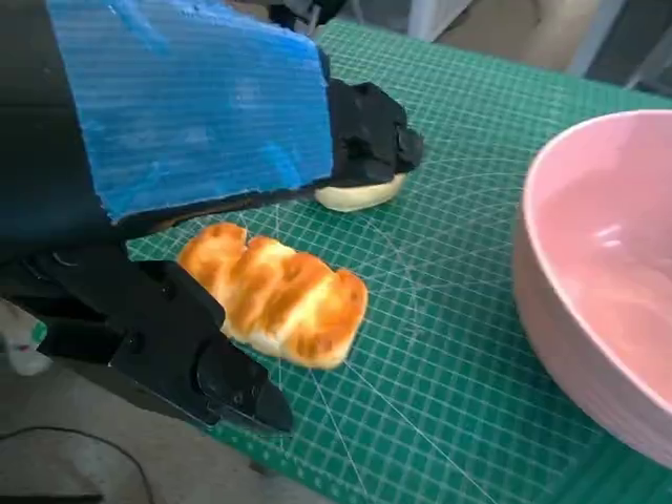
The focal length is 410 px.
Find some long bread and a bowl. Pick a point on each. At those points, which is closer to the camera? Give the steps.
Long bread: at (276, 305), depth ~ 22.0 cm
Bowl: at (597, 273), depth ~ 26.4 cm
Comparison: 22.0 < 26.4
Closer to the camera: long bread
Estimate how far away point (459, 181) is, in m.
0.33
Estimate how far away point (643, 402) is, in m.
0.14
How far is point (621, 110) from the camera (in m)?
0.38
